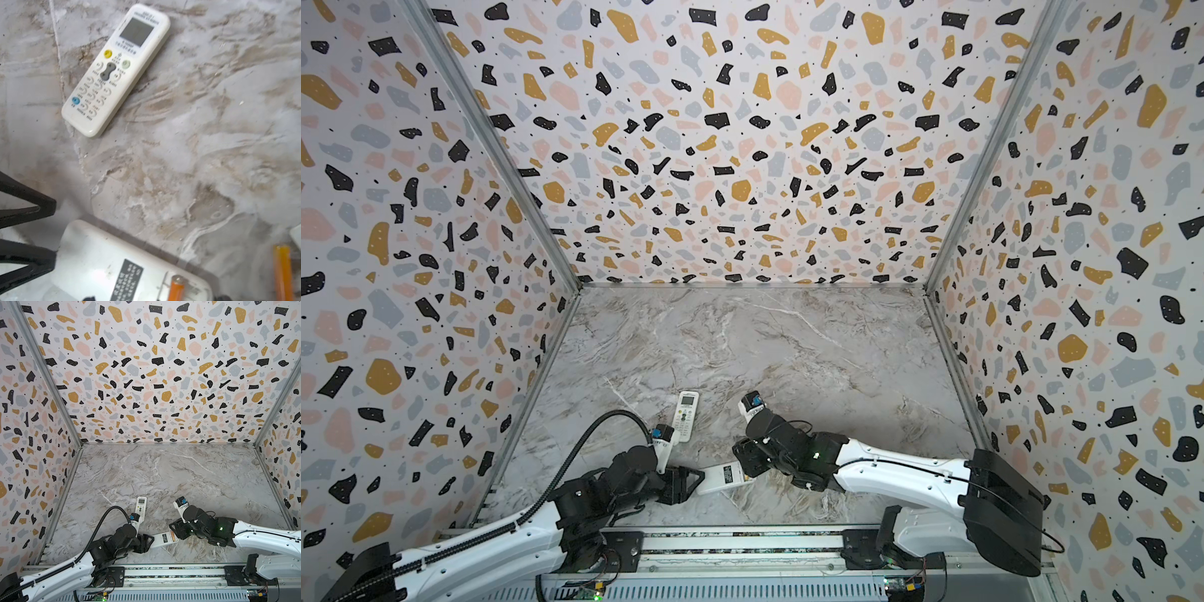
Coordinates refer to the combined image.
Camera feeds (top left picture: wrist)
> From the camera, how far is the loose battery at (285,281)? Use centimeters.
15.1
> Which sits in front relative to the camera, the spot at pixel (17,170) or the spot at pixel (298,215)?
spot at pixel (298,215)
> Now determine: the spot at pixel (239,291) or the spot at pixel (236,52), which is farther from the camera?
spot at pixel (236,52)
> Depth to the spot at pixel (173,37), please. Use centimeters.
25.4
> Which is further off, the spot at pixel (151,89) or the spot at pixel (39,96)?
spot at pixel (39,96)
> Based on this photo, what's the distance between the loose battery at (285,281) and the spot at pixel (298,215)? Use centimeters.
4.5
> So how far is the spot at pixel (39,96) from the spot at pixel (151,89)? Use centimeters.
14.1
